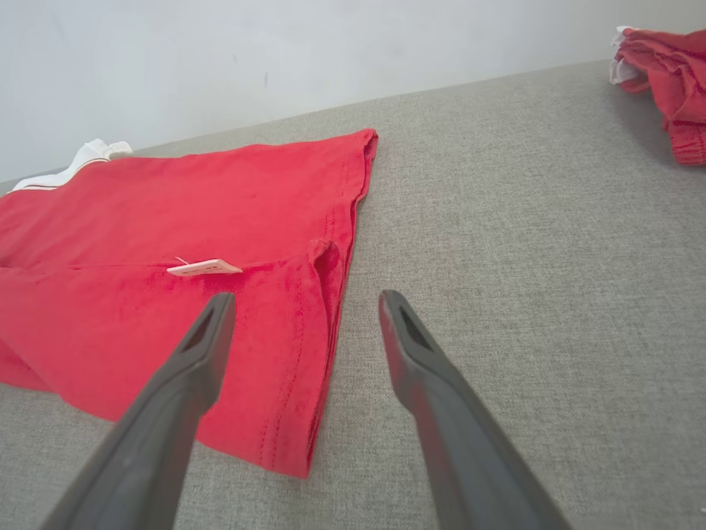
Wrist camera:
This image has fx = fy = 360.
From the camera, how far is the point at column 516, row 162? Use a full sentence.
The z-distance from the camera to the point at column 516, row 162 is 239 mm.
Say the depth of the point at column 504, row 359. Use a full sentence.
In camera coordinates, the point at column 504, row 359 has a depth of 150 mm.
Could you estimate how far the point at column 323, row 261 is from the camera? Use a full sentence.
From the lens, the point at column 323, row 261 is about 196 mm away.
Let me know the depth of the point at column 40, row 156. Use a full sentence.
In this image, the depth of the point at column 40, row 156 is roughly 610 mm.
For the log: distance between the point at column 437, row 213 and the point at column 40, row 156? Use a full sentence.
The straight-line distance between the point at column 437, row 213 and the point at column 40, row 156 is 752 mm.
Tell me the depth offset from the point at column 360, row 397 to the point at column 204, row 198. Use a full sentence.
The extra depth of the point at column 204, row 198 over the point at column 360, row 397 is 135 mm.
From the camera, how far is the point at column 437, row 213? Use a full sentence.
From the viewpoint of this photo, the point at column 437, row 213 is 217 mm away.
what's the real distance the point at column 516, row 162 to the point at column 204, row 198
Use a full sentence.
Taking depth into account, the point at column 516, row 162 and the point at column 204, row 198 are 226 mm apart.
